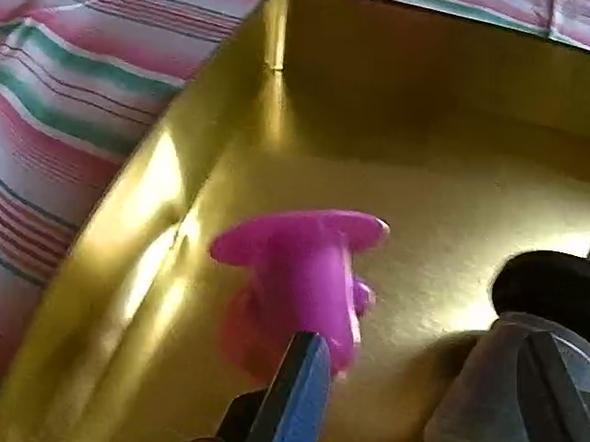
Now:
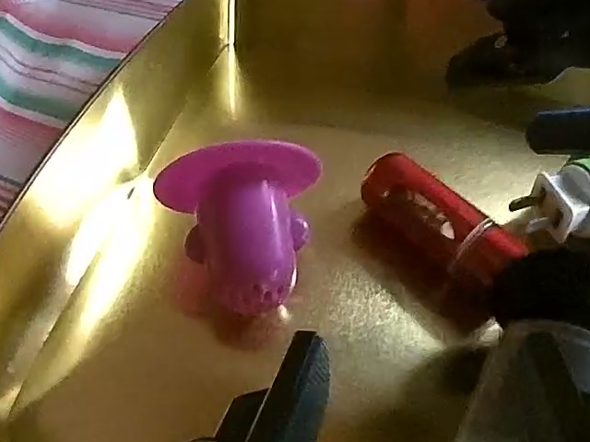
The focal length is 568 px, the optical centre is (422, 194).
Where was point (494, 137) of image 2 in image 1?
[550, 185]
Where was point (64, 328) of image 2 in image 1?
[108, 387]
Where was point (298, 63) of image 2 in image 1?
[348, 94]
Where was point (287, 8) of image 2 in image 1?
[339, 38]
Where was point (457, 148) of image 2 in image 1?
[512, 196]
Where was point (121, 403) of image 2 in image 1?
out of view
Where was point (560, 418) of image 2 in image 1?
on the gripper
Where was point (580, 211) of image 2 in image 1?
out of view
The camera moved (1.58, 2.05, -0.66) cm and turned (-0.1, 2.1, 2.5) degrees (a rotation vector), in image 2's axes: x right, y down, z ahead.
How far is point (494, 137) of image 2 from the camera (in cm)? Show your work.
Same point in image 1: (550, 185)
Lens distortion: small
Corrected for the turn = (550, 185) rotated by (0.1, -2.1, -2.5) degrees = (528, 179)
Parallax in y = 179 - 137 = 42 px
Pixels from centre = 179 - 194 = -15 px
Depth = (focal length × move down - pixels from centre × move ahead) / parallax = (568 × 2.05 - (-15) × (-0.66)) / 42 = (1164.4 - 9.9) / 42 = 1154.5 / 42 = 27.5 cm
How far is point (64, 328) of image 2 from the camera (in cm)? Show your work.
Same point in image 1: (108, 387)
Lens distortion: too large to triangulate
Depth by eye ≈ 16.0 cm
